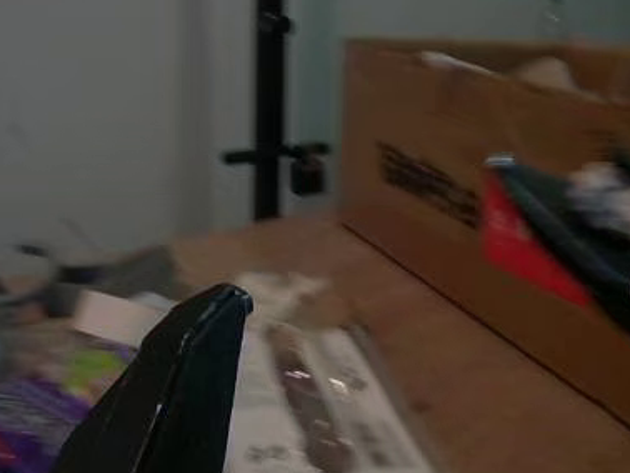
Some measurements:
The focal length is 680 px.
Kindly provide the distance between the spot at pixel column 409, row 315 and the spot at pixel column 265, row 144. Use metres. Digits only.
0.418

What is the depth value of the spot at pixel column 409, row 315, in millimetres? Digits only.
478

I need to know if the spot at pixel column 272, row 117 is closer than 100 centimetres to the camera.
yep

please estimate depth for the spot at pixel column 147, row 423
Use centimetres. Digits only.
7.5

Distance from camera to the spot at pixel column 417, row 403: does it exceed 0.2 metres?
yep

